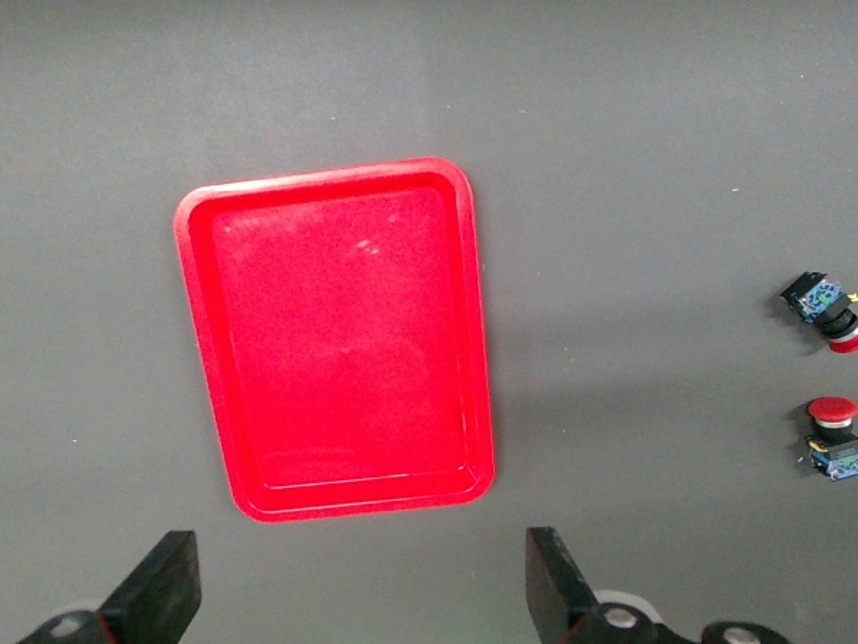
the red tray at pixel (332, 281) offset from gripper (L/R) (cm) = 5.4 to the left
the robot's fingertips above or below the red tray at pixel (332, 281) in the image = below
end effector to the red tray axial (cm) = 37.9
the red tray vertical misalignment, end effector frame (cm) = 9.8 up
